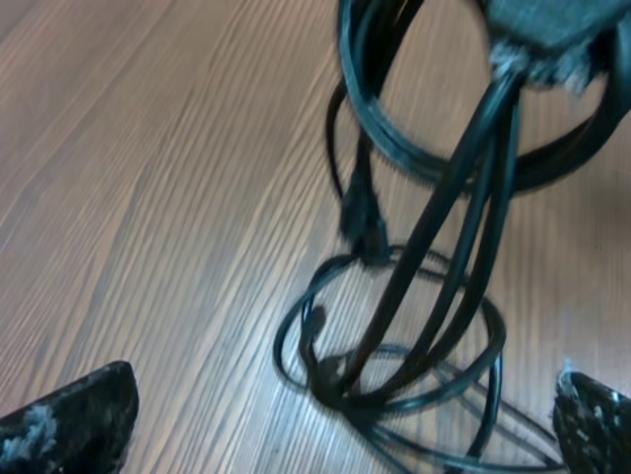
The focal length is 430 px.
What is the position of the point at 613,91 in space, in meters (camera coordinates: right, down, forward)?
(0.057, -0.028, 0.077)

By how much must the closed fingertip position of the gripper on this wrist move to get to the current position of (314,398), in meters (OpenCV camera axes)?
(-0.007, 0.080, 0.207)

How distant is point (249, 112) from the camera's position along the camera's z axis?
424 mm

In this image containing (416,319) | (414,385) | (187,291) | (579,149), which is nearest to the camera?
(579,149)

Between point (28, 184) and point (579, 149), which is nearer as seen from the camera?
point (579, 149)

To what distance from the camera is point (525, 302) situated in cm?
31.0

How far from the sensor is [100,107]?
453mm

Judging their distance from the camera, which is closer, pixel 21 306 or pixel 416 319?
pixel 416 319

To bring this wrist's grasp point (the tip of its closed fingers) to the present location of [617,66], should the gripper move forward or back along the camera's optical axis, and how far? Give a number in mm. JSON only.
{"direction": "back", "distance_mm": 20}

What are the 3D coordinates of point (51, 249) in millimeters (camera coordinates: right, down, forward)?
(-225, 11, 384)

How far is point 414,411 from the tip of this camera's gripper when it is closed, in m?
0.220

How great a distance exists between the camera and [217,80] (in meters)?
0.448

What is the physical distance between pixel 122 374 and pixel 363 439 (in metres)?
0.232

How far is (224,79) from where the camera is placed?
448 millimetres

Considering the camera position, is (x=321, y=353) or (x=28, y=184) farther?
(x=28, y=184)

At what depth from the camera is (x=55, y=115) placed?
455mm

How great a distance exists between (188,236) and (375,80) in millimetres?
280

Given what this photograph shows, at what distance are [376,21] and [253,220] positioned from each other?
0.266 metres

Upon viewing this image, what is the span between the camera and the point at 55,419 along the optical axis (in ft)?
0.239

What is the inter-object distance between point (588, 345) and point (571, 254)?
0.233ft

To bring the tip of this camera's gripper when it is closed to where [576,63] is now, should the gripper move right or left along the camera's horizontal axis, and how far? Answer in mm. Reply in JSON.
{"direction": "right", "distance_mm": 41}

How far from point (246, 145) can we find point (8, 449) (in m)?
0.363

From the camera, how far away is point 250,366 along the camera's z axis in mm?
317

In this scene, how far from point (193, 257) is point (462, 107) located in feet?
0.915

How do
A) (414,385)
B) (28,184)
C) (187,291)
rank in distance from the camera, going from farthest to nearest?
(28,184) > (187,291) > (414,385)

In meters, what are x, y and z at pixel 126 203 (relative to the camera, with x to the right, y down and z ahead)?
(-0.167, -0.030, 0.395)

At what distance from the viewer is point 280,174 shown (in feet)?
1.273
